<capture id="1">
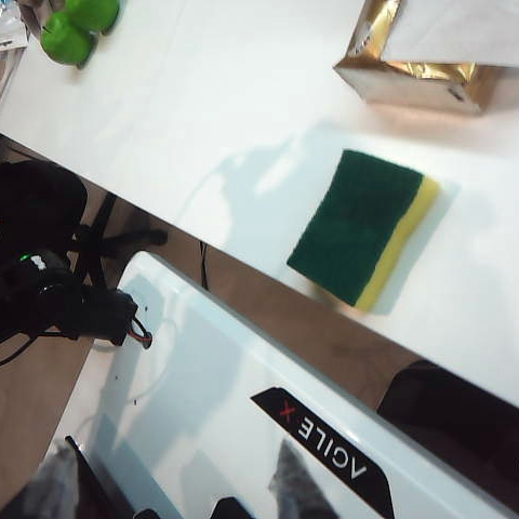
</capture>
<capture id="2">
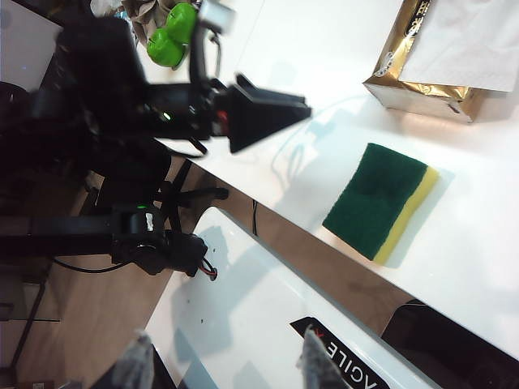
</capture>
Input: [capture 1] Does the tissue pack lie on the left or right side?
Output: Right.
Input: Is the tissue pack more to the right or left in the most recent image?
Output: Right.
